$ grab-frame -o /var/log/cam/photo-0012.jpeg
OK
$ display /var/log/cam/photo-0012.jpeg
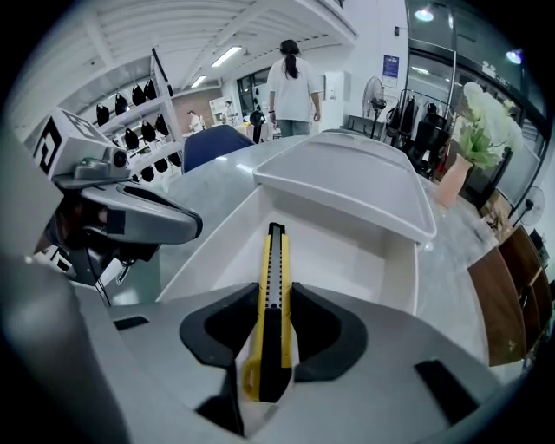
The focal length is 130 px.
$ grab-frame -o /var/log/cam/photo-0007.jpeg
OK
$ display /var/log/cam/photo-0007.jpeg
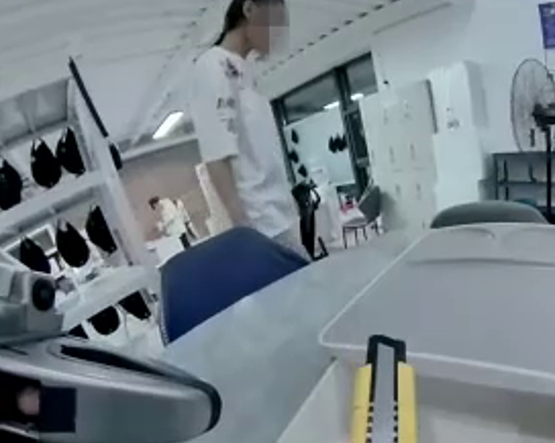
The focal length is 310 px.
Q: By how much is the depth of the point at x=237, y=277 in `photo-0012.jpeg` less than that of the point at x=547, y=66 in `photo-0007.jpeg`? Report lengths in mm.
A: 2025
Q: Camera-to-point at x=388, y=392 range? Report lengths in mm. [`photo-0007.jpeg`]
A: 102
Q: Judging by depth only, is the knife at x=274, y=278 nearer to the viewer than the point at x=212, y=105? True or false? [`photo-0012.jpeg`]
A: True.
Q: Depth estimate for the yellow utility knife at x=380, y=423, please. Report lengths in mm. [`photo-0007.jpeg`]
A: 91
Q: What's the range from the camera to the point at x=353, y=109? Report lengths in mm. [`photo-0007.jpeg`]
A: 4314
